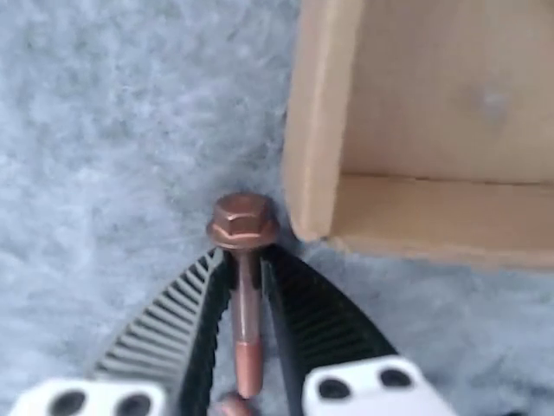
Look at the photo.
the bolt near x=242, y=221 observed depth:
4.1 inches
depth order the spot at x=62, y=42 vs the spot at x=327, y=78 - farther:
The spot at x=62, y=42
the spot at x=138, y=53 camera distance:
3.9 inches
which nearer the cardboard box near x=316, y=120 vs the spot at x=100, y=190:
The cardboard box near x=316, y=120
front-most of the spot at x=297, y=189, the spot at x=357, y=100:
The spot at x=297, y=189
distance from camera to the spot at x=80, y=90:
4.0 inches
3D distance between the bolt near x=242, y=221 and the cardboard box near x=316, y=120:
1.8 inches
